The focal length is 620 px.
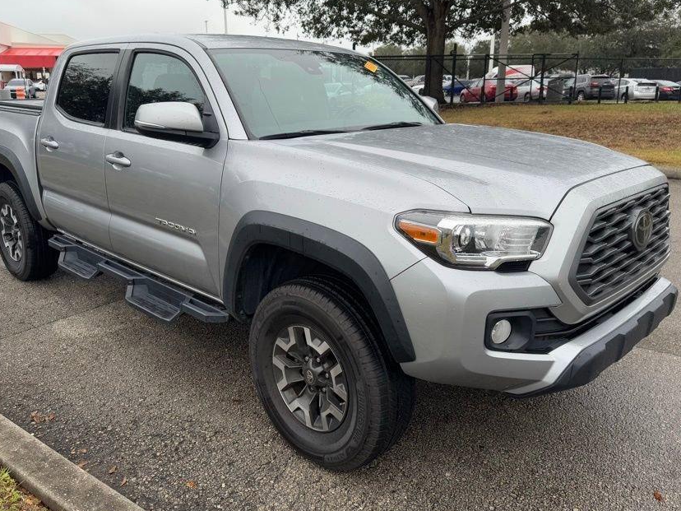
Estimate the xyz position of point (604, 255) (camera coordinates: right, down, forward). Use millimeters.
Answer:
(1041, -1, 2466)

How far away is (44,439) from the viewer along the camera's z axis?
3043mm

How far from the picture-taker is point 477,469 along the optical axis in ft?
9.22

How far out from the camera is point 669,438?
2986 mm

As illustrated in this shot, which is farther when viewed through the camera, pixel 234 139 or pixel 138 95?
pixel 138 95

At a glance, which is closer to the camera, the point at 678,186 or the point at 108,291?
the point at 108,291

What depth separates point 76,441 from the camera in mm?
3036

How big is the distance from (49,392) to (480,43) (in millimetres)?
78470

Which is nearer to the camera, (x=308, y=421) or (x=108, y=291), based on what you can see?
(x=308, y=421)

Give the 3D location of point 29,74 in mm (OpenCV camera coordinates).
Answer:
(-32822, -19079, 65060)

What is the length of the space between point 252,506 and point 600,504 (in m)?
1.42

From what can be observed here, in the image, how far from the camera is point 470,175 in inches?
97.9

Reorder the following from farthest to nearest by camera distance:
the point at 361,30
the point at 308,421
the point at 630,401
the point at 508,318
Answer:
the point at 361,30
the point at 630,401
the point at 308,421
the point at 508,318

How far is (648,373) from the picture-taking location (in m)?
3.59

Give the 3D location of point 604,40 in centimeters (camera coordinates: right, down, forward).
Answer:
(2960, -2404, 6924)

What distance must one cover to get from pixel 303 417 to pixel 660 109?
19.5m

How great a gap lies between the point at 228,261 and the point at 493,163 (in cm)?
129

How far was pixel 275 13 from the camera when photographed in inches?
858

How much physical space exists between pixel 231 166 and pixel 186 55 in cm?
85

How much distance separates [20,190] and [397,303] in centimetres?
379

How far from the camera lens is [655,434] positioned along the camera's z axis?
3.03 m

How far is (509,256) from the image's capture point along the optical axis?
2.25 m

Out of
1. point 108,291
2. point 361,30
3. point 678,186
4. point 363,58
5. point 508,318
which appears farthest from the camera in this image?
point 361,30
